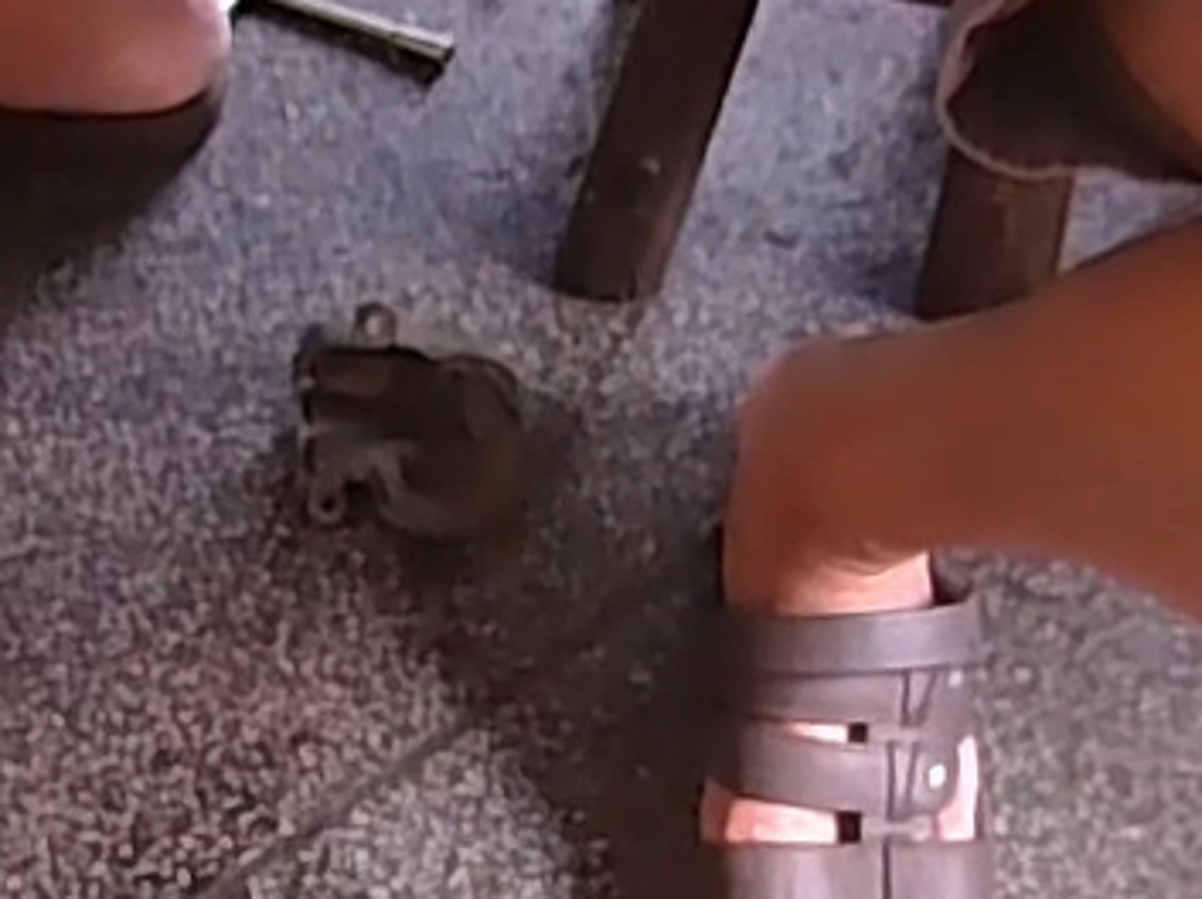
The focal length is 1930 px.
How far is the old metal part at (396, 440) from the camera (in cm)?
75.1
